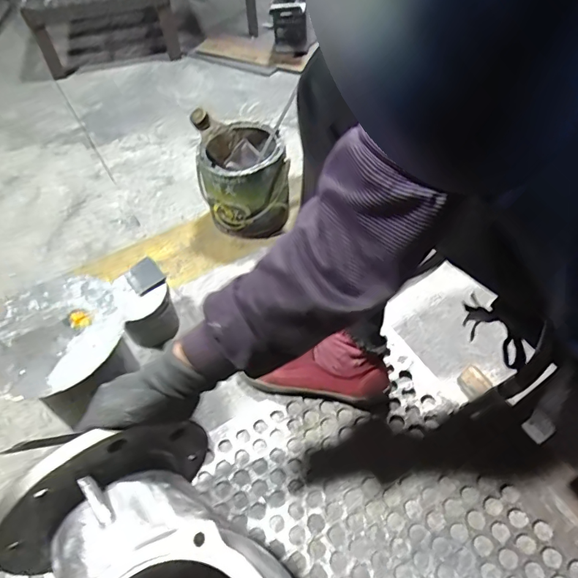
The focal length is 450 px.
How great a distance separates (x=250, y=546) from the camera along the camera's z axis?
36.6 cm

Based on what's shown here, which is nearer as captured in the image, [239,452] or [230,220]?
[239,452]

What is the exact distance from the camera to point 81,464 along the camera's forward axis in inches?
15.40

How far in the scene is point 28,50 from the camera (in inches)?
49.92

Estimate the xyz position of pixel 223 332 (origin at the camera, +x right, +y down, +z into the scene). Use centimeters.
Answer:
(-5.3, 3.5, 36.5)

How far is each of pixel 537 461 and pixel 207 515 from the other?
0.41m

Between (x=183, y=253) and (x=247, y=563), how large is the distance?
2.001 ft

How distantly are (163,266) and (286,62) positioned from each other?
0.77m

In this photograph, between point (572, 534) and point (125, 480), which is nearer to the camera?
point (125, 480)

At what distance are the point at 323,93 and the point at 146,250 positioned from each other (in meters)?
0.57

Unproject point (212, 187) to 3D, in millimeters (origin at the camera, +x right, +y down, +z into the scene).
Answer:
(-133, -178, 780)

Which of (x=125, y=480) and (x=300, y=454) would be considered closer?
(x=125, y=480)

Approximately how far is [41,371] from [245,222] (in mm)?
456

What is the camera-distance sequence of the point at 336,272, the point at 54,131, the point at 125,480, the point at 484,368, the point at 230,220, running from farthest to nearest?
the point at 54,131, the point at 230,220, the point at 484,368, the point at 125,480, the point at 336,272

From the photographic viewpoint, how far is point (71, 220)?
0.92 metres

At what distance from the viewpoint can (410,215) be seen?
278 mm

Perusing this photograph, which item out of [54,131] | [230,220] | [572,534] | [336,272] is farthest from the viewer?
[54,131]

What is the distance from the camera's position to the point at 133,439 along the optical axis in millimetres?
415

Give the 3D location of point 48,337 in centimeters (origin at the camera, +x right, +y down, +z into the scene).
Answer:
(-25.7, 5.1, 47.8)

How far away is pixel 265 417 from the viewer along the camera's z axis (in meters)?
0.63

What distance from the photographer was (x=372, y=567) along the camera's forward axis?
19.86 inches

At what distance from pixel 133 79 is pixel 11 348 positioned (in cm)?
98.4

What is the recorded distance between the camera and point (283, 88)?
122.2 cm
